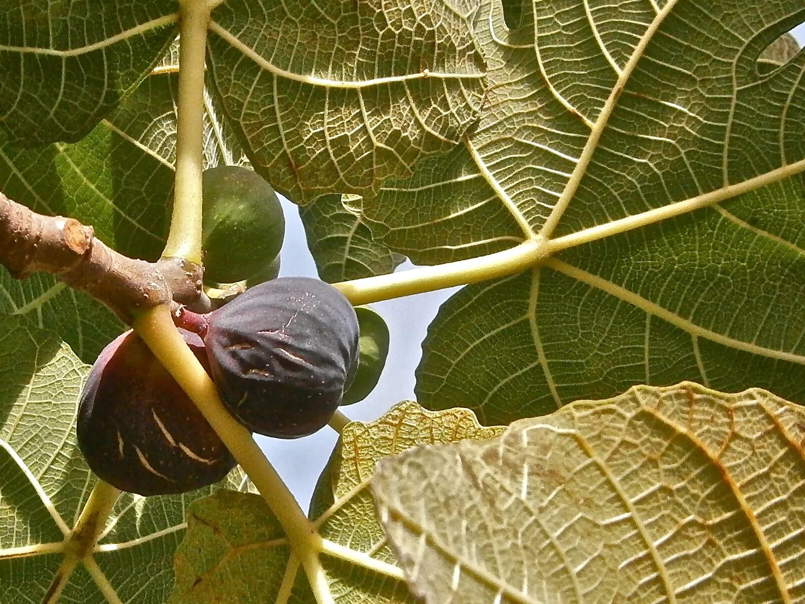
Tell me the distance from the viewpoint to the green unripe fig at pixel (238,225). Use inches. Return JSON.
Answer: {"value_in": 17}
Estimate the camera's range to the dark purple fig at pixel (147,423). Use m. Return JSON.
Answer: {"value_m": 0.41}
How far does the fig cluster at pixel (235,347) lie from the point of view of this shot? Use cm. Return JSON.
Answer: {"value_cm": 40}
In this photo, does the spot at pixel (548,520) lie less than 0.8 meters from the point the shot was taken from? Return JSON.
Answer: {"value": true}
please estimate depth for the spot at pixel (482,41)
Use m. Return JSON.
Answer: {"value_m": 0.48}
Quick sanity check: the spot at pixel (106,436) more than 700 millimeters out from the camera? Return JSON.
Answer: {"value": false}
